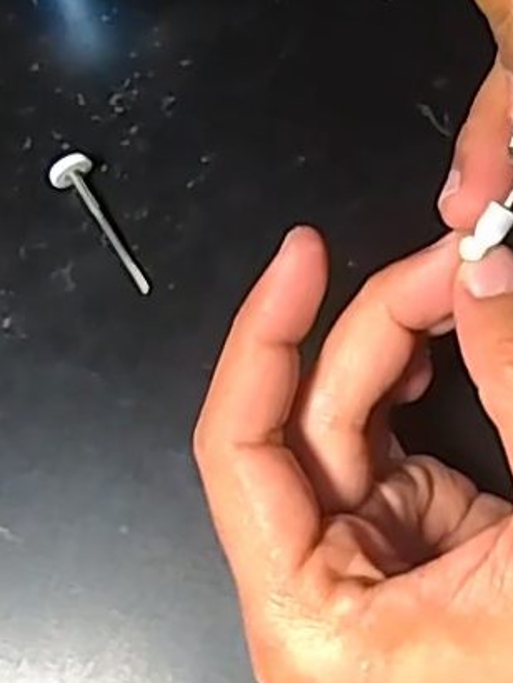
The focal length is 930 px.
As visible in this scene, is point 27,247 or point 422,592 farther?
point 27,247

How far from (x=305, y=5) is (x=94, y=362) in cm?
13.9

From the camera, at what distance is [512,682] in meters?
0.173

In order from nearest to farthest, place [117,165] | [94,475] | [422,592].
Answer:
1. [422,592]
2. [94,475]
3. [117,165]

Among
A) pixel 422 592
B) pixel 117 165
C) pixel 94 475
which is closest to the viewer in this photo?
pixel 422 592

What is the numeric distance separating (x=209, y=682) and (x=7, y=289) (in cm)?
12.3

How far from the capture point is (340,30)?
0.986 feet

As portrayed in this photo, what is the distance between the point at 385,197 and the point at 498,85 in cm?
8.8

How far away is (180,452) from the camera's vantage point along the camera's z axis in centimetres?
26.2

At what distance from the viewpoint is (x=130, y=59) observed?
0.991 feet

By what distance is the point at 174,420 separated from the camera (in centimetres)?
26.5

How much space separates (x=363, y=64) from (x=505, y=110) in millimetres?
115

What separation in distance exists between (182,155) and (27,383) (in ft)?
0.275

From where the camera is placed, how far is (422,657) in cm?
17.6

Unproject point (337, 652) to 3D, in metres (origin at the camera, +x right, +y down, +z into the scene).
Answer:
(0.015, 0.057, 0.178)

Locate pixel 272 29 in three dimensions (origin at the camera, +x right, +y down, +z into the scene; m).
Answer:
(0.005, -0.105, 0.303)

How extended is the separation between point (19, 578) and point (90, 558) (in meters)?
0.019

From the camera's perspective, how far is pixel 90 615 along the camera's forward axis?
0.814 ft

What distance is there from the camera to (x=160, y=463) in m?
0.261

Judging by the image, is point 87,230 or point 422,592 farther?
point 87,230

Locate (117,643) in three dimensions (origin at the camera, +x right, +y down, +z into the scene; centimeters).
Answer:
(-3.5, 7.5, 24.6)

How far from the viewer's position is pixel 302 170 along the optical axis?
0.937 feet
